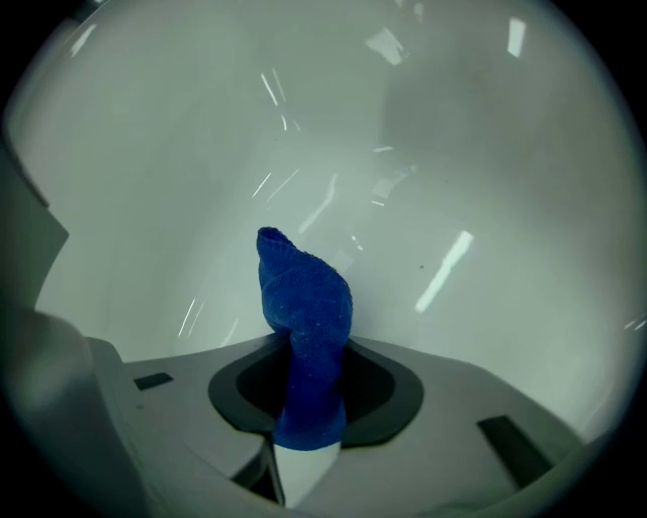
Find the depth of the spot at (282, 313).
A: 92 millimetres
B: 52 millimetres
A: 92 millimetres
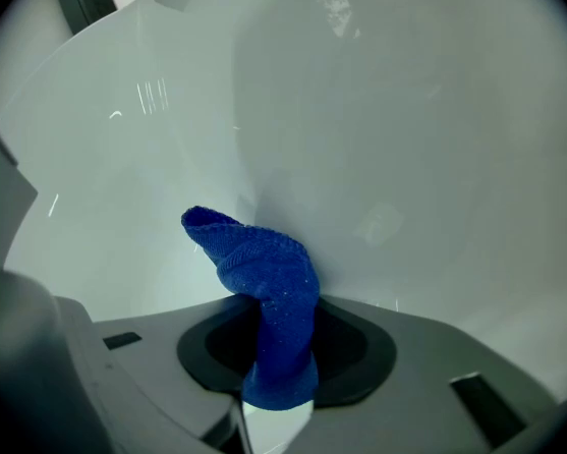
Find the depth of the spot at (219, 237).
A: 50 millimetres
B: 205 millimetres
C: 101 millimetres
C: 101 millimetres
